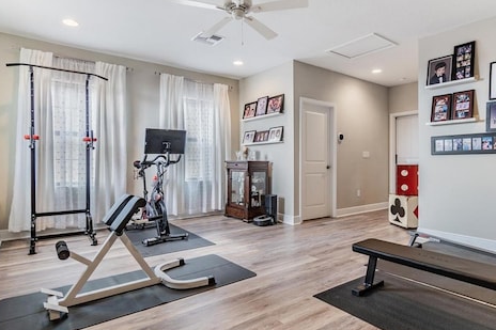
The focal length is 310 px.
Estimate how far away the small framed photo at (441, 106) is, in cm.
384.8
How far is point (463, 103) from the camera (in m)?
3.652
